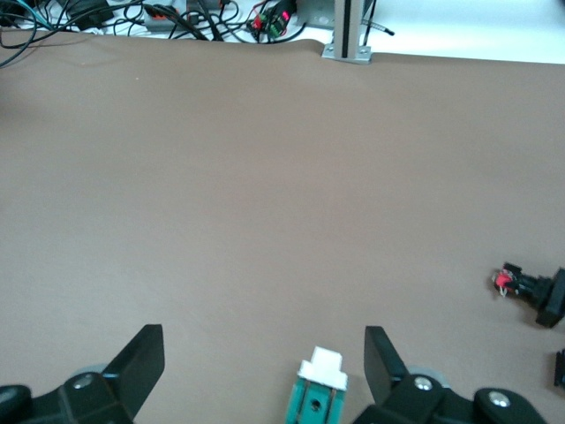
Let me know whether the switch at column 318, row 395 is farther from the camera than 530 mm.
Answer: No
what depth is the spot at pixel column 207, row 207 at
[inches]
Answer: 17.5 in, roughly.
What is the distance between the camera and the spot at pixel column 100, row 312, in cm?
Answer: I'd estimate 38.1 cm.
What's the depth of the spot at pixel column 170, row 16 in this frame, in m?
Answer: 0.657 m.
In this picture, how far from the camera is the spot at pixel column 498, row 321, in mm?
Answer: Around 338 mm.
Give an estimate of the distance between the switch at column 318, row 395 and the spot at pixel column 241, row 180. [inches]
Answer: Straight line: 11.1 in.
